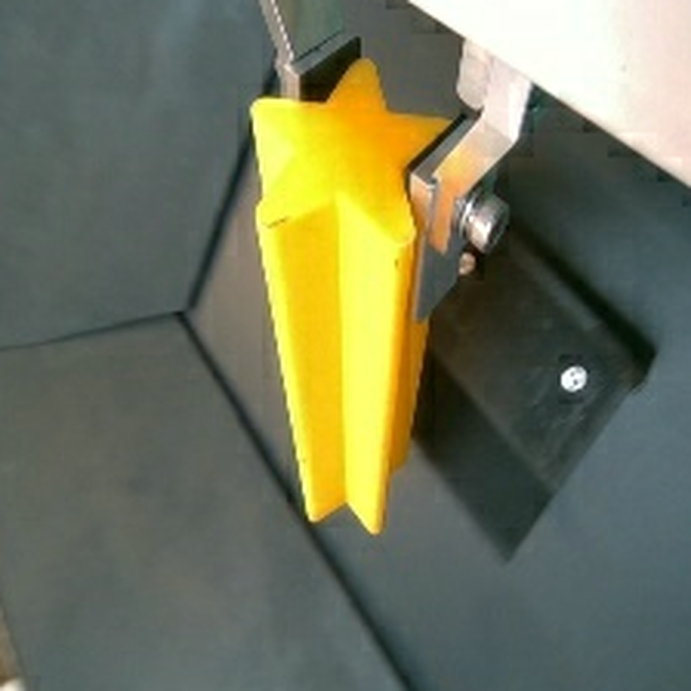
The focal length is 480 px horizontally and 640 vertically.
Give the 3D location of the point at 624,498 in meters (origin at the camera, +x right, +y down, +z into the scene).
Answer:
(0.145, 0.060, 0.248)

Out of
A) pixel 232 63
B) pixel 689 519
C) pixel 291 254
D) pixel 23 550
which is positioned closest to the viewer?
pixel 291 254

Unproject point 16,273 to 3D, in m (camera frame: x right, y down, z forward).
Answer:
(-0.288, -0.048, 0.421)

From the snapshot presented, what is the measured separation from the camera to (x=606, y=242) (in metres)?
0.244

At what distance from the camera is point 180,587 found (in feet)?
1.177

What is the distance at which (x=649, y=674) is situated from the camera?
248 mm

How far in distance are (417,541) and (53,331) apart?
0.357 metres

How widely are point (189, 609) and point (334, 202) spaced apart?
0.312 meters

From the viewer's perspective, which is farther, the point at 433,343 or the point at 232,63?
the point at 232,63

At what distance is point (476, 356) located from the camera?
28.2 cm

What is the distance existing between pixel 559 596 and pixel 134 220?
0.376 m

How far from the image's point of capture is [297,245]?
117 mm

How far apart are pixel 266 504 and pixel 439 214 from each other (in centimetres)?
30.3

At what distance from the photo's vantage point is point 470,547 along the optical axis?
0.987 ft

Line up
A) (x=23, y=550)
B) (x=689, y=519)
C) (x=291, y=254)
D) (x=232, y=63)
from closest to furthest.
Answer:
(x=291, y=254) < (x=689, y=519) < (x=232, y=63) < (x=23, y=550)

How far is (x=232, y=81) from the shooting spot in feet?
1.177

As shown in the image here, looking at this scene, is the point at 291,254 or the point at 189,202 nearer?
the point at 291,254

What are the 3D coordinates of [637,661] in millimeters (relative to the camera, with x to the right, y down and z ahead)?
(153, 124, 251)

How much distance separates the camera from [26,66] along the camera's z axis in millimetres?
355

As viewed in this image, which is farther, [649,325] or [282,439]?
[282,439]

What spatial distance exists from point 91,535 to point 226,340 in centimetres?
15.4

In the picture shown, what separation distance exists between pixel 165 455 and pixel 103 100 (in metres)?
0.214

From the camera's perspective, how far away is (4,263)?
1.368 feet
